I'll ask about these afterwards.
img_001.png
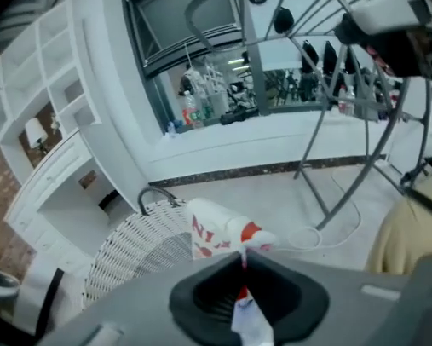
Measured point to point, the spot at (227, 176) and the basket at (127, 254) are 83.6 cm apart.
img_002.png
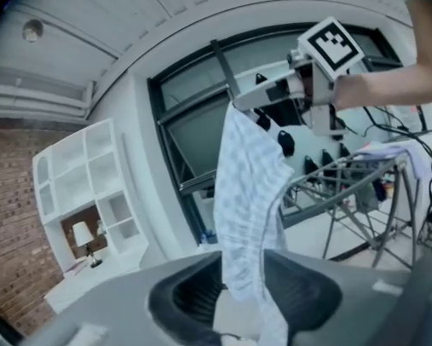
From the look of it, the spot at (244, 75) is 118.1 cm from the camera.
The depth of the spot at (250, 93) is 16.4 cm.
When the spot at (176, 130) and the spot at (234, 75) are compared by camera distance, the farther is the spot at (176, 130).
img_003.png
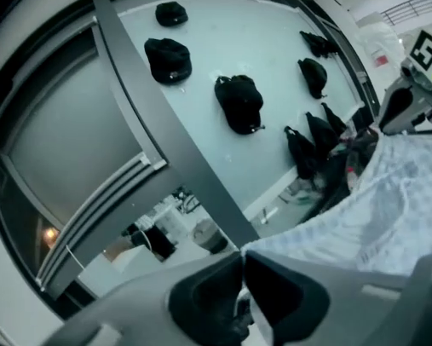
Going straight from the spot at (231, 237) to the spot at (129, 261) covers 53.8 cm.
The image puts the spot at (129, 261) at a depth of 48.4 cm.
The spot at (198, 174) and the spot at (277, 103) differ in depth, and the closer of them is the spot at (198, 174).
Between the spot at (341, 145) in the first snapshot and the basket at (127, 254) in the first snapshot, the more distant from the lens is the spot at (341, 145) in the first snapshot.
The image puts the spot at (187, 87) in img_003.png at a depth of 43.6 cm.
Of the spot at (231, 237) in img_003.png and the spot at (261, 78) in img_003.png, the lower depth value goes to the spot at (231, 237) in img_003.png.
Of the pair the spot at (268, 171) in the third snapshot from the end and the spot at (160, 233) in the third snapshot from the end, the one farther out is the spot at (268, 171) in the third snapshot from the end.
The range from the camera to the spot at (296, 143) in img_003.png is 47.0 cm.
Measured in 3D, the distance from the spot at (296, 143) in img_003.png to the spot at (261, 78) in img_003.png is 33.8 cm.
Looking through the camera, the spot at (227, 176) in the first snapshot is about 104.2 cm away.
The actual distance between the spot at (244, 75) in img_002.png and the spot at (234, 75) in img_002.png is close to 10.4 cm.
